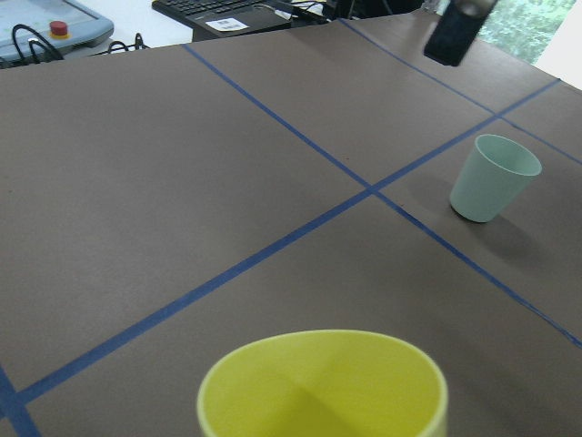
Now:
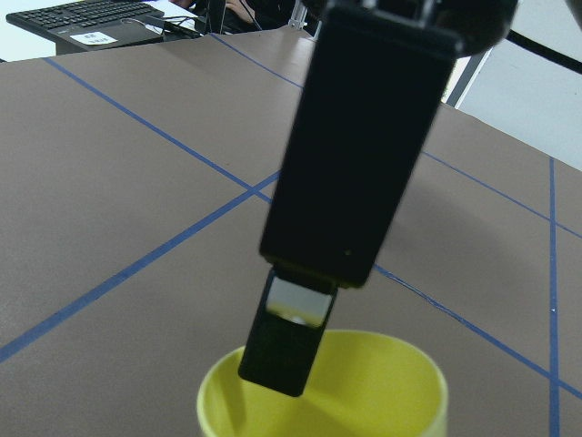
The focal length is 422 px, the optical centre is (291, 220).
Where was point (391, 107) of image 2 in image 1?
moved
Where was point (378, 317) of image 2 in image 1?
[504, 348]
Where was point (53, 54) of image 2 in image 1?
[190, 40]
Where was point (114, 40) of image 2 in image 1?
[245, 26]
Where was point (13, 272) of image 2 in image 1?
[143, 254]
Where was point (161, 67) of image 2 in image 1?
[288, 55]
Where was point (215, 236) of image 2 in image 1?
[331, 236]
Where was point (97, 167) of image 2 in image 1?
[223, 155]
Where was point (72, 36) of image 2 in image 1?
[207, 23]
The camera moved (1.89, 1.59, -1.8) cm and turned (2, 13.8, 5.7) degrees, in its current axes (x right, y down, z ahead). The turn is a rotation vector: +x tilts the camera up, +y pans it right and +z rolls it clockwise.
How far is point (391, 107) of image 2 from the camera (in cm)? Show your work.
Same point in image 1: it moved, so can't triangulate
Depth ≈ 8.6 cm
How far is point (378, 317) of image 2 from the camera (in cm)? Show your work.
Same point in image 1: (504, 348)
Lens distortion: small
Corrected for the turn = (504, 348) rotated by (-2, -13.8, -5.7) degrees = (401, 337)
Disparity in x = 401 − 378 = 23 px
Pixels from centre = 401 − 291 = 110 px
Depth = (focal length × move right − pixels from centre × move ahead) ÷ disparity = (422 × 1.89 − 110 × (-1.8)) ÷ 23 = (797.58 − (-198)) ÷ 23 = 995.58 ÷ 23 = 43.3 cm
